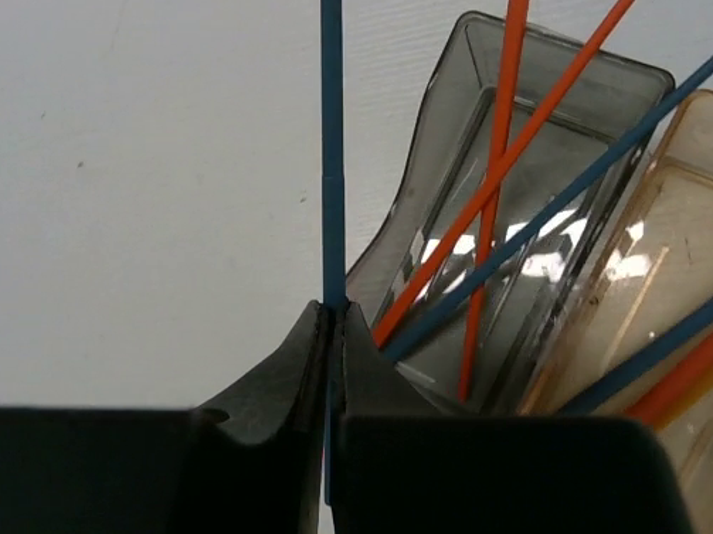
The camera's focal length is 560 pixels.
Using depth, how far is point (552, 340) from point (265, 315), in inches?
Around 5.9 in.
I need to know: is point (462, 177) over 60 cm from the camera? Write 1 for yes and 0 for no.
0
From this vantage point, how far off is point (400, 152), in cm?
27.8 cm.
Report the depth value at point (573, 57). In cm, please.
Estimated at 20.6 cm.
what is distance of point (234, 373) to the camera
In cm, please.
Maybe 29.8 cm.
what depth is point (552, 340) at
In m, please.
Roughly 0.208 m from the viewpoint.
